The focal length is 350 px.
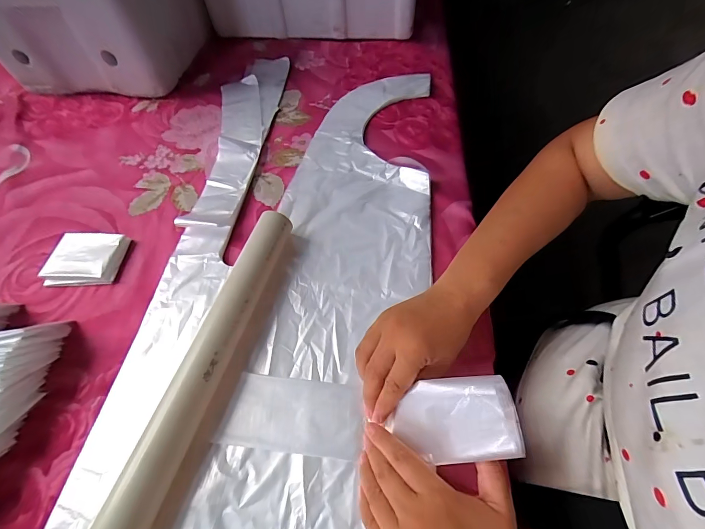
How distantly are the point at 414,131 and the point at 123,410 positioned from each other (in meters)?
0.498

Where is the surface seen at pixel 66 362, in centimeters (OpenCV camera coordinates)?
(-29.2, 10.0, 35.6)

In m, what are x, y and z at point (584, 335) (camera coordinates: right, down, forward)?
(0.225, 0.069, 0.339)

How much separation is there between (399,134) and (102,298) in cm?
44.1

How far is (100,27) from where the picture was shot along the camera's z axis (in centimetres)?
50.1

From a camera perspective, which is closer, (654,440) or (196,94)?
(654,440)

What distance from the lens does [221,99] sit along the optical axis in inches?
22.88

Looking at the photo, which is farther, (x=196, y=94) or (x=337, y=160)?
(x=196, y=94)

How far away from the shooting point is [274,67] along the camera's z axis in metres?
0.611

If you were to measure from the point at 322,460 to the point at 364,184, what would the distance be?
0.325 metres

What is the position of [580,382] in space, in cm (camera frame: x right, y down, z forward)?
(19.7, 10.2, 30.1)

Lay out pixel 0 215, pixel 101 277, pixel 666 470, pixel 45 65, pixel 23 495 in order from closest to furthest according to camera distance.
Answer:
pixel 666 470
pixel 23 495
pixel 101 277
pixel 0 215
pixel 45 65

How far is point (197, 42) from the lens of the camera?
2.072ft

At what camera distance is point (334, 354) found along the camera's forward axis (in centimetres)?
34.6

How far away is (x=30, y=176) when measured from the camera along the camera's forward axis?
49.9 cm

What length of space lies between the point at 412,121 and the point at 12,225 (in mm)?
565

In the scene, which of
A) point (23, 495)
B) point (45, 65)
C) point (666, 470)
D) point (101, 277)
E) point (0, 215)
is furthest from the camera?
point (45, 65)

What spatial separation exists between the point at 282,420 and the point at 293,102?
482 mm

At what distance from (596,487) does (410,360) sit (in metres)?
0.158

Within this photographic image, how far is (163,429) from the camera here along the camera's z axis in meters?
0.281

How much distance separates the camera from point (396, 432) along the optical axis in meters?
0.294

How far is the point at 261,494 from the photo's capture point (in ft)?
0.939

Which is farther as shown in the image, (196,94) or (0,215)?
(196,94)
